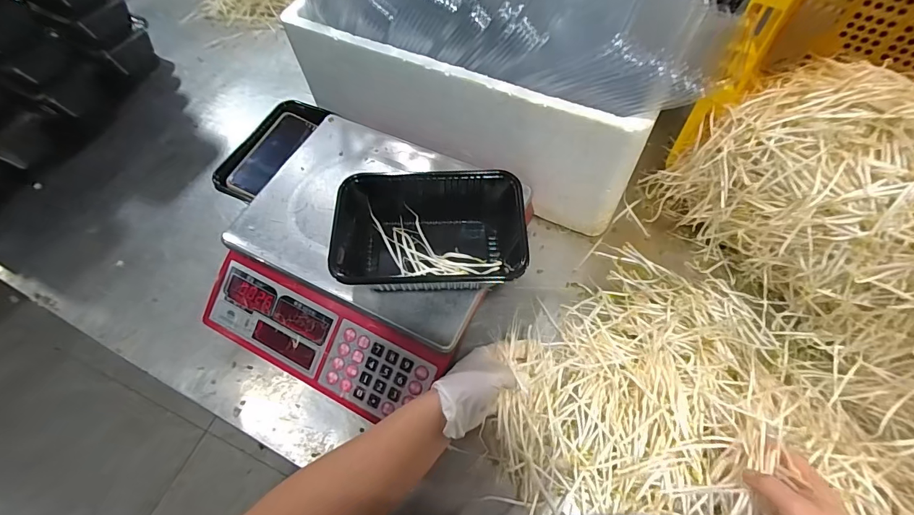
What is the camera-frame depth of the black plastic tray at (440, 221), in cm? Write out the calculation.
Edges: (331, 231), (527, 226)
Real size across the line of sight ≈ 19.8 cm
Size in pixels = √((527 − 331)² + (231 − 226)²) = 196 px
Focal length ≈ 420 px
Distance from the camera = focal length × real size ÷ size in pixels = 420 × 19.8 ÷ 196 = 42.4 cm
